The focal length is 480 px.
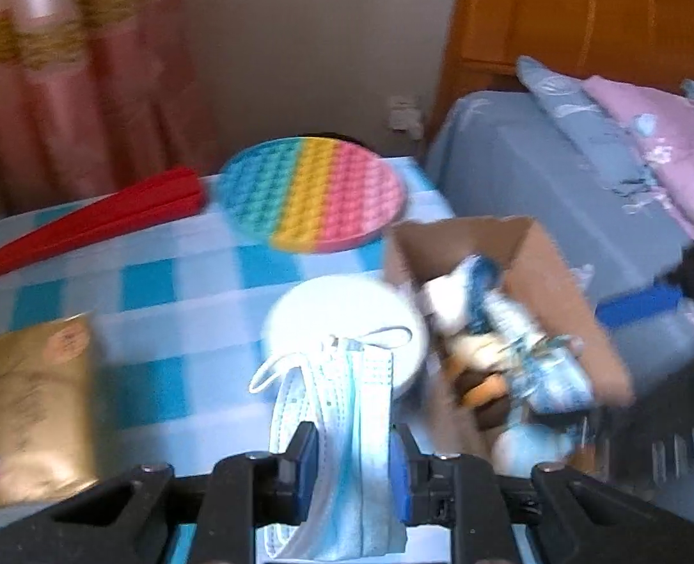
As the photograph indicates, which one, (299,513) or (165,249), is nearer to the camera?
(299,513)

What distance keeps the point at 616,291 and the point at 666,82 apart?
1007 millimetres

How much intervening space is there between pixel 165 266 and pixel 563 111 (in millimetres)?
922

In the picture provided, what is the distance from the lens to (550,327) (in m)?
0.380

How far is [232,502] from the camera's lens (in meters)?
0.078

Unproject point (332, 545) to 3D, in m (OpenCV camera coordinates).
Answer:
(-0.005, 0.083, 0.135)

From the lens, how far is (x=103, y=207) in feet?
1.458

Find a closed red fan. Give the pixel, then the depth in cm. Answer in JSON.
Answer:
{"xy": [86, 230], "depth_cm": 42.7}

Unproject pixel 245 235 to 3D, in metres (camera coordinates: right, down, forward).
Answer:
(-0.098, -0.046, 0.454)

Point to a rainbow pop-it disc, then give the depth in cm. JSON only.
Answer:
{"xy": [313, 195], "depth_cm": 49.5}

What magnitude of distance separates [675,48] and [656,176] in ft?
2.393

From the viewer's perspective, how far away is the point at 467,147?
1069 mm

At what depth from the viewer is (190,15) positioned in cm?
94.1

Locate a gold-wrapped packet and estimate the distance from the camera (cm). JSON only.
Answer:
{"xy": [31, 410], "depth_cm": 23.8}

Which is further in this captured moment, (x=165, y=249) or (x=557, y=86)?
(x=557, y=86)

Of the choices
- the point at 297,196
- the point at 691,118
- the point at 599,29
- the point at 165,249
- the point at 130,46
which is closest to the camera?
the point at 165,249

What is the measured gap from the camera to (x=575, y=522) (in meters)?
0.066

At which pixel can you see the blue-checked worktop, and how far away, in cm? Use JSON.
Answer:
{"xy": [169, 288], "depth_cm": 40.2}

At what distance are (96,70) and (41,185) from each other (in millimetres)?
184

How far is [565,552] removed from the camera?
64mm

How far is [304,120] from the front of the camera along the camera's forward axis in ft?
4.034
